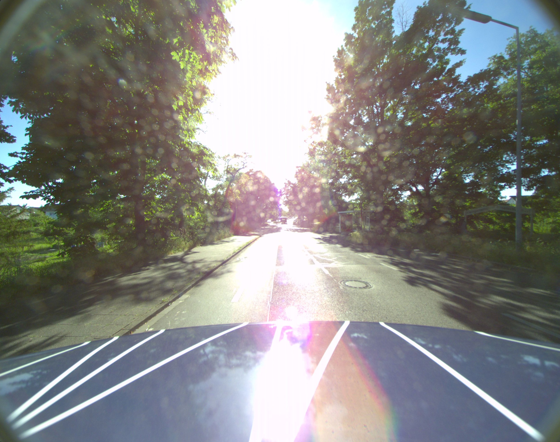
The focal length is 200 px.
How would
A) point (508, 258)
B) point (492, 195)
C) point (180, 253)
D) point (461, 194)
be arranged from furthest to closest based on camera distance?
point (492, 195) → point (461, 194) → point (180, 253) → point (508, 258)

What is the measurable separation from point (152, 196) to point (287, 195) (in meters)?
37.4

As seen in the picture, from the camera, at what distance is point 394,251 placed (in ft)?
34.1

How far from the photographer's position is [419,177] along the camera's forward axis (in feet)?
62.0

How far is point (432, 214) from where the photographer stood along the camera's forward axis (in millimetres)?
21550

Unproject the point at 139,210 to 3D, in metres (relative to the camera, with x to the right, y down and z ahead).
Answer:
(-6.63, -0.58, 9.24)

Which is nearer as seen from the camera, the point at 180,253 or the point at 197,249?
the point at 180,253

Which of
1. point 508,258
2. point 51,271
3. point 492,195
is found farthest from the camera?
point 492,195

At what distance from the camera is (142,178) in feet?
29.6

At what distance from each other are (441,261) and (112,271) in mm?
11516

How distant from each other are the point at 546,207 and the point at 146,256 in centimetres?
2661

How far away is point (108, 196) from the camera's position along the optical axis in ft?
21.4

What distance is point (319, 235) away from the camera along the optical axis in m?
21.8

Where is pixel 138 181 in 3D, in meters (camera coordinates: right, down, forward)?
(-6.51, -1.90, 8.97)

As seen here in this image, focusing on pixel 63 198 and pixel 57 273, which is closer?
pixel 57 273

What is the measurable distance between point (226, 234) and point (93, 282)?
45.6 ft

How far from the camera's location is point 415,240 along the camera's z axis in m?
10.6

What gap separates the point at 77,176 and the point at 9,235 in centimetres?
468

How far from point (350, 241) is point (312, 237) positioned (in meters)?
5.29

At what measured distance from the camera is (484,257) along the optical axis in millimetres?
7022

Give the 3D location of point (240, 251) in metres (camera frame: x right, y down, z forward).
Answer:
(-2.24, 1.55, 10.91)

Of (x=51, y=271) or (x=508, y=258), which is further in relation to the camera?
(x=508, y=258)

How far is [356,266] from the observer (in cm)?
721
